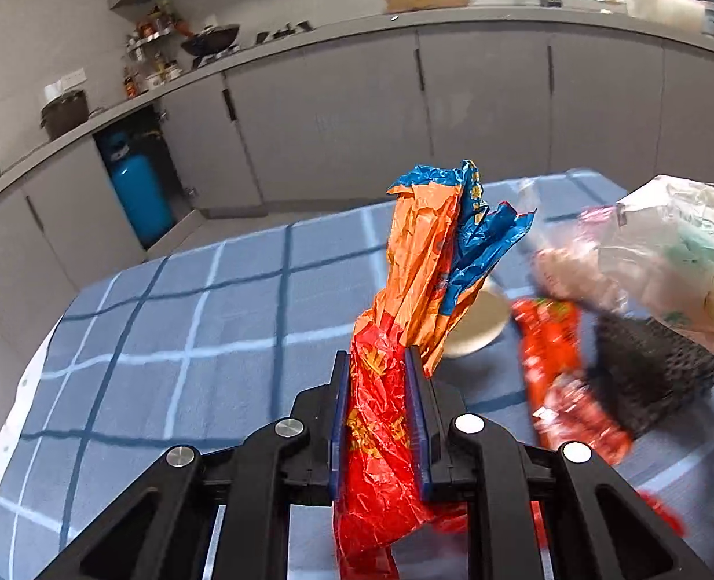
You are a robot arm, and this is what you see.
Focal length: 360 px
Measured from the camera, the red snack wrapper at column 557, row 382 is 8.5 inches away.
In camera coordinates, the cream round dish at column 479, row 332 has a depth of 10.6 inches.
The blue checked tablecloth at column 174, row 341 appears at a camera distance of 14.0 inches.
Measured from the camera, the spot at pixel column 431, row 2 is 43.6 inches away.
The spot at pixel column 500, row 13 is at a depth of 30.3 inches.
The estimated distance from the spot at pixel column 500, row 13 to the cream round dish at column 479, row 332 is 41.3 inches.
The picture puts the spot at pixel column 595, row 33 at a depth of 27.2 inches.
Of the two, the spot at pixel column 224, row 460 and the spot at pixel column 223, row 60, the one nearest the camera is the spot at pixel column 224, row 460.
